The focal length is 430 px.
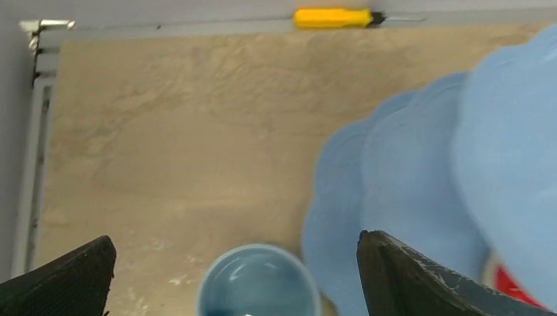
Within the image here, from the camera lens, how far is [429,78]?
1.510 ft

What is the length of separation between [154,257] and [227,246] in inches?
2.69

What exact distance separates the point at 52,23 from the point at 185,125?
208mm

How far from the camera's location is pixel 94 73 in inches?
17.73

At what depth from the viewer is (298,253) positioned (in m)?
0.397

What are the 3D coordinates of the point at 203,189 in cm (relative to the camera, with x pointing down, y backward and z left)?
(3.1, -41.4, 7.3)

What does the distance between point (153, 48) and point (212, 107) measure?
0.318 feet

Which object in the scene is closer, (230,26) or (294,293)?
(294,293)

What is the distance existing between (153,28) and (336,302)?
0.353m

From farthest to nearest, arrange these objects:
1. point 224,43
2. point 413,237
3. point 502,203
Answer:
point 224,43
point 413,237
point 502,203

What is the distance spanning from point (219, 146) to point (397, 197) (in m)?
0.192

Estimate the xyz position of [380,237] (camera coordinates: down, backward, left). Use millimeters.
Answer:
(26, -142, -34)

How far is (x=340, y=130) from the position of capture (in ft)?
1.424

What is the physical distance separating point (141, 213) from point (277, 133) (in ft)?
0.506

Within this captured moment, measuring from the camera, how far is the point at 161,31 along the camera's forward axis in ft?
1.582

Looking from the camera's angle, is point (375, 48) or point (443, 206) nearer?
point (443, 206)

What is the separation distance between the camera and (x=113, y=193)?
0.410 metres

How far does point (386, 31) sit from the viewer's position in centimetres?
47.9

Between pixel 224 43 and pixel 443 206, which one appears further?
pixel 224 43

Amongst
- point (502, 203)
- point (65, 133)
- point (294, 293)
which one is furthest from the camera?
point (65, 133)

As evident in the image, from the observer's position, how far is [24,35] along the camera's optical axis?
1.567 ft

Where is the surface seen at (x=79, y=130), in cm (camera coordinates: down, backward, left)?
(-2.8, -43.0, 20.4)

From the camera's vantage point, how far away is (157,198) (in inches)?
16.13
